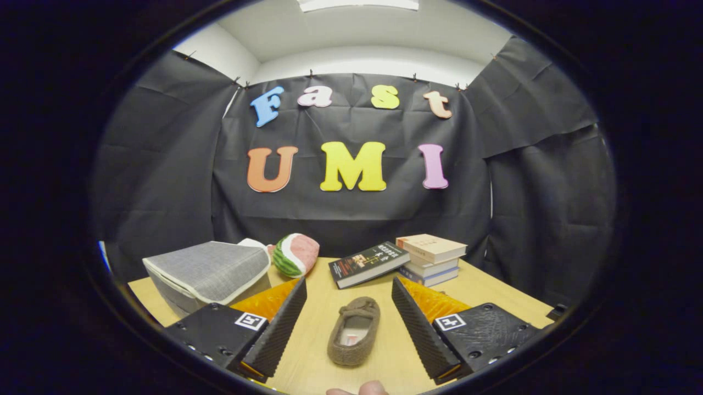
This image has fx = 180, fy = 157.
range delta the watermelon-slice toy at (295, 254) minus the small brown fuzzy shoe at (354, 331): 274 mm
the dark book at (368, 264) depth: 543 mm
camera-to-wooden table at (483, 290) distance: 357 mm
